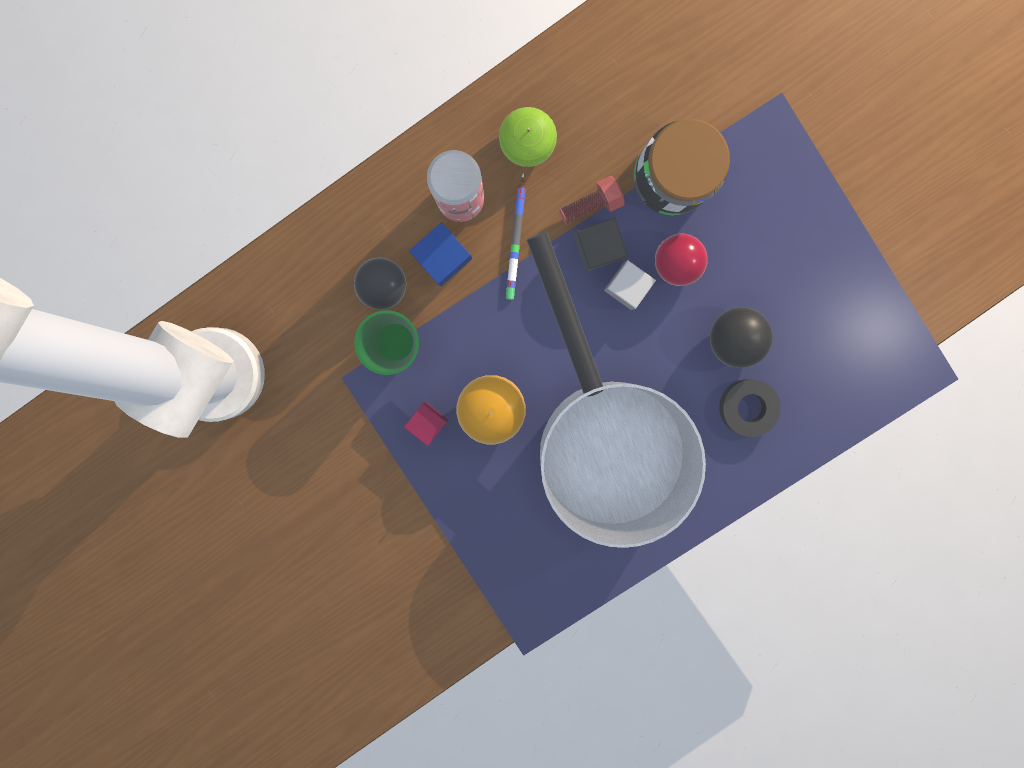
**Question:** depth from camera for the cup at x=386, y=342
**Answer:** About 39.1 inches

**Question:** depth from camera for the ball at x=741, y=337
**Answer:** About 36.7 inches

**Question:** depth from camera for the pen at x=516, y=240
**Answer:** About 38.7 inches

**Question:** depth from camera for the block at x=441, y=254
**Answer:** About 37.3 inches

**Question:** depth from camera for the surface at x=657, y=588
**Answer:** About 66.0 inches

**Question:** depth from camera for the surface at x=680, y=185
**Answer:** About 35.2 inches

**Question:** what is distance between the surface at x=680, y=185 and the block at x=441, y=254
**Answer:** About 10.2 inches

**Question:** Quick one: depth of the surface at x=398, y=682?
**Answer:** About 40.1 inches

